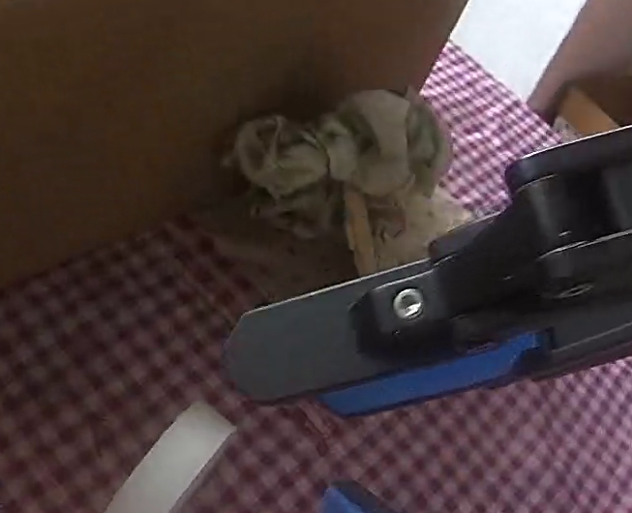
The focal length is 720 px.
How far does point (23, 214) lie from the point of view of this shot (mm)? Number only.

203

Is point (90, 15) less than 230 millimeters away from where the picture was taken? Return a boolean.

True

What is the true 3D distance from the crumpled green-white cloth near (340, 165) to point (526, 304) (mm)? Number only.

141

